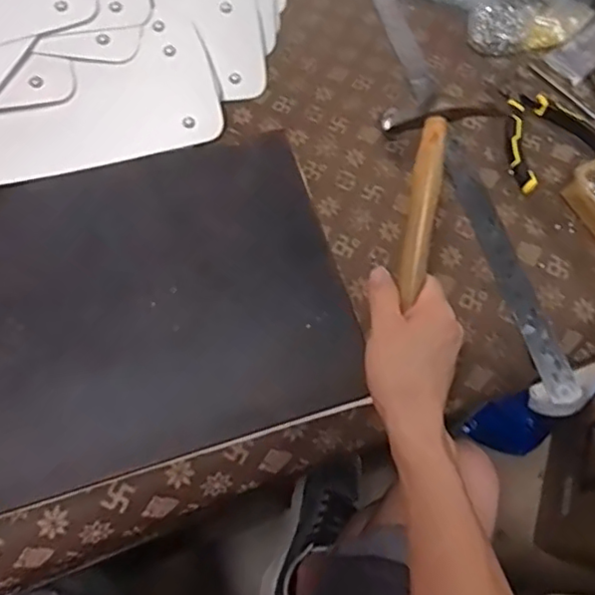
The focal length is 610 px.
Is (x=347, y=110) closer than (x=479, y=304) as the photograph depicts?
No

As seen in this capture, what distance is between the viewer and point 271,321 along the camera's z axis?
540 millimetres

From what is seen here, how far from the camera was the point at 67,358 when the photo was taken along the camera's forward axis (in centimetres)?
52.4

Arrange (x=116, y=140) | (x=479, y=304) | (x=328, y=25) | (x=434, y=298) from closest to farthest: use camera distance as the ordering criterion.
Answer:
(x=434, y=298) → (x=479, y=304) → (x=116, y=140) → (x=328, y=25)

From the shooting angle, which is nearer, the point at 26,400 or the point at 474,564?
the point at 474,564

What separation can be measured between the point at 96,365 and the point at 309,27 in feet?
1.47

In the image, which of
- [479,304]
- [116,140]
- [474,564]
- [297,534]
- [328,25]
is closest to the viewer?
[474,564]

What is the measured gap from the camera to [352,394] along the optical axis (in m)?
0.51

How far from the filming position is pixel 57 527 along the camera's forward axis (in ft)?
1.57

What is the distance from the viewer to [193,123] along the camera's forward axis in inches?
24.30

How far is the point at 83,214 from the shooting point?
57.6 cm

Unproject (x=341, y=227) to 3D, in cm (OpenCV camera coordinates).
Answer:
(4.3, -6.8, 58.6)

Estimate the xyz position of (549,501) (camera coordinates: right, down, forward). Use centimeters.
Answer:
(46.4, 37.3, 114.1)

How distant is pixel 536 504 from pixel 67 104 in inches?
41.73

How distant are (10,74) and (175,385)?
1.125 ft

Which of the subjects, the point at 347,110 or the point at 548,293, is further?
the point at 347,110

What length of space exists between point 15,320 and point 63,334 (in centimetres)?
4.3

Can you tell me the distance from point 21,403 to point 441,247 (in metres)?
0.38

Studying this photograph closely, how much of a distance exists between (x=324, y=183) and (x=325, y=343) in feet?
0.56

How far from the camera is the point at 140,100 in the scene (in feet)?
2.01

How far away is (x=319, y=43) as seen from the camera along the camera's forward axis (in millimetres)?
687

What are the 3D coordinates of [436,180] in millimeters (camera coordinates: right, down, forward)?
(114, -96, 492)

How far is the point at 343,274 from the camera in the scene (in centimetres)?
56.5
